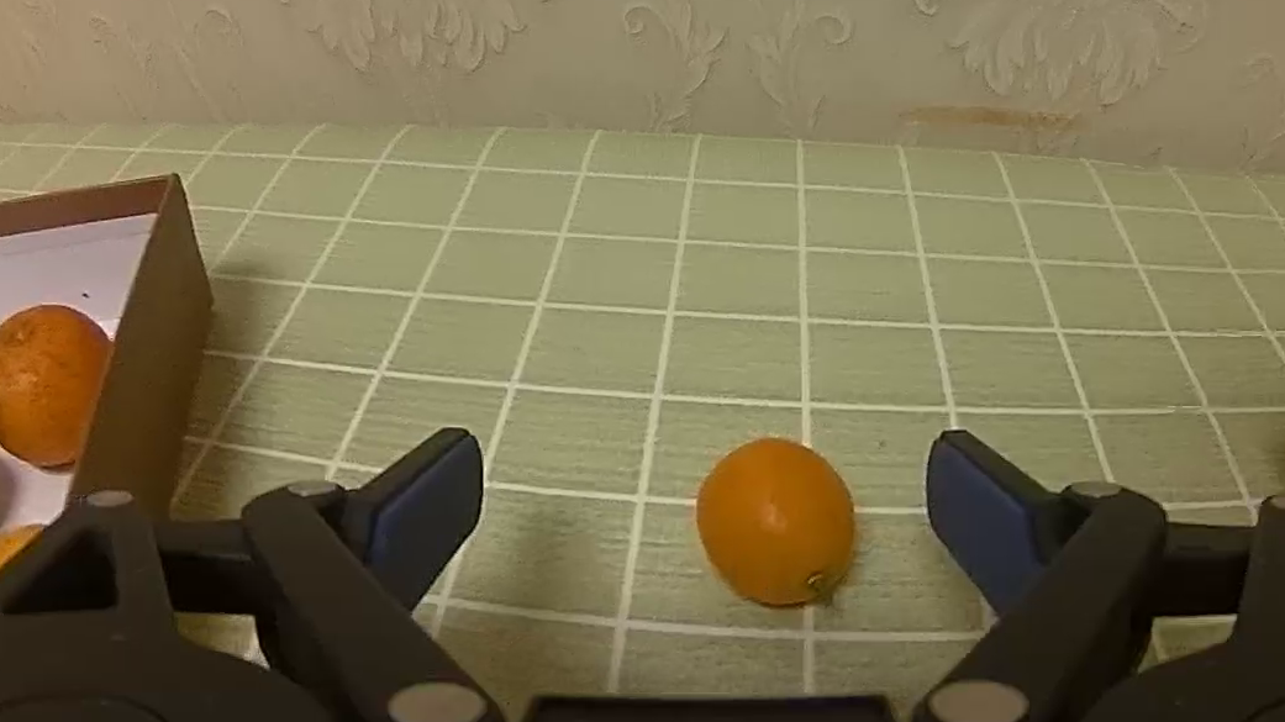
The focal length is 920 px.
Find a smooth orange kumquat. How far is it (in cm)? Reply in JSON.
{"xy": [778, 518], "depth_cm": 16.9}
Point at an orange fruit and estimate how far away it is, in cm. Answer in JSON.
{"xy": [41, 384], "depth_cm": 17.7}
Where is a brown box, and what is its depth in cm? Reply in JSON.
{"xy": [161, 330], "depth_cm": 20.2}
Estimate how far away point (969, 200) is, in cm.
31.7
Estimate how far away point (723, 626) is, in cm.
17.4
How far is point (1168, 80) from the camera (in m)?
0.355
